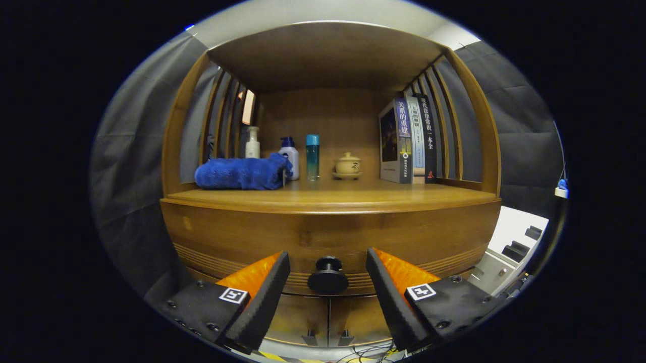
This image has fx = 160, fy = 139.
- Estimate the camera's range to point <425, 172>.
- 352 mm
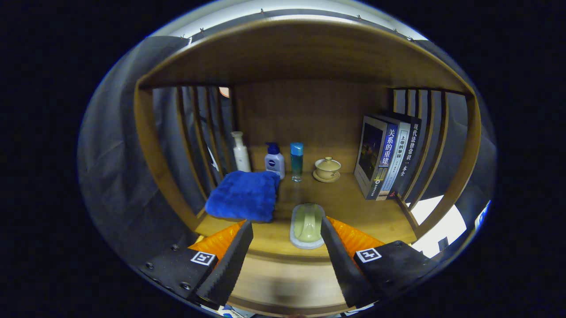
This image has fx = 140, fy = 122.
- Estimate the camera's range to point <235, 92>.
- 438 mm
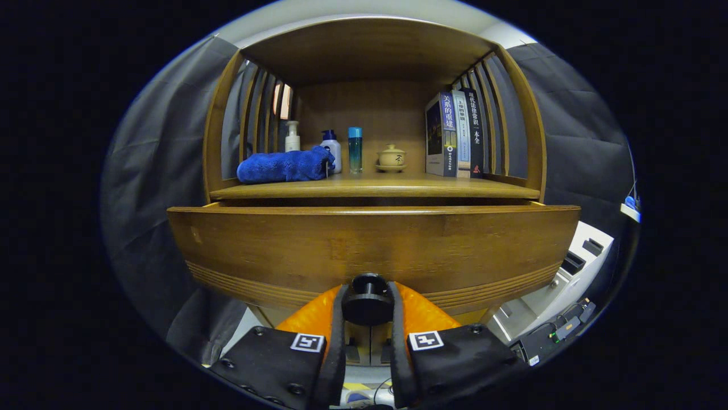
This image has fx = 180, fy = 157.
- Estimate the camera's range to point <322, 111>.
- 518 mm
